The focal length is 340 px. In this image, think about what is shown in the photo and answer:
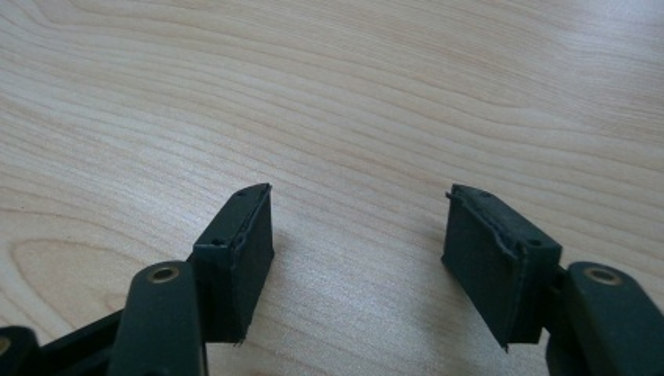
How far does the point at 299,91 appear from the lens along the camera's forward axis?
14.4 centimetres

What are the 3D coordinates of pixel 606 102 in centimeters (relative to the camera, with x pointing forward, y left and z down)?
(14.0, -11.4, -3.5)

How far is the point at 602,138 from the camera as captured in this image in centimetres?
13.0

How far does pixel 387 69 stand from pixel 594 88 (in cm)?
8.8

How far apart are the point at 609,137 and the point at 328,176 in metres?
0.110

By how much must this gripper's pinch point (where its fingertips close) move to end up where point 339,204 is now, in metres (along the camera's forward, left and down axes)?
(0.003, 0.006, -0.001)

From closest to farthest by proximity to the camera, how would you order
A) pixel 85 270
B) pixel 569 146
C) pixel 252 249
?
pixel 252 249 < pixel 85 270 < pixel 569 146

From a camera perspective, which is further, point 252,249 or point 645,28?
point 645,28

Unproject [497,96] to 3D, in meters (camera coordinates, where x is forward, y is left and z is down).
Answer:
(0.142, -0.069, -0.038)

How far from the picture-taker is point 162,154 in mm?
127

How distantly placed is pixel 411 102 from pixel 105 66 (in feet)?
0.447

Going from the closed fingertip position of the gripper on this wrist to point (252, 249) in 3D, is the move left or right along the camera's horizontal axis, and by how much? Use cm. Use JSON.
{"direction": "left", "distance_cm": 2.6}

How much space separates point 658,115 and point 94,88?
234mm

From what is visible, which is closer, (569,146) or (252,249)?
(252,249)

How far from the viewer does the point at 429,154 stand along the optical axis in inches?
4.98

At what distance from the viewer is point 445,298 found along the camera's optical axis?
0.326ft

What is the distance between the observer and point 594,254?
0.349 feet

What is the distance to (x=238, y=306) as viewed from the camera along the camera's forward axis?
0.068 meters

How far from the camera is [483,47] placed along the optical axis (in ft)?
0.520

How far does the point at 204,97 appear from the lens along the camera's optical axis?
5.58 inches

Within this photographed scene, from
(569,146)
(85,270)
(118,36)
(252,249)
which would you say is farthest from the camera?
(118,36)

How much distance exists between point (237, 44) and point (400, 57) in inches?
3.00

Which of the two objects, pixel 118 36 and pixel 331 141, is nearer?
pixel 331 141

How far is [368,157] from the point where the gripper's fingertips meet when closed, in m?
0.023

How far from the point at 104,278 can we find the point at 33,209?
1.57 inches

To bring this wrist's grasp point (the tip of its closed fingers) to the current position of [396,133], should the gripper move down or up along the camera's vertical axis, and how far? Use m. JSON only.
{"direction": "up", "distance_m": 0.027}

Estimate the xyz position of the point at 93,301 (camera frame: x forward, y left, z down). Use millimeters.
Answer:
(99, 70, 33)
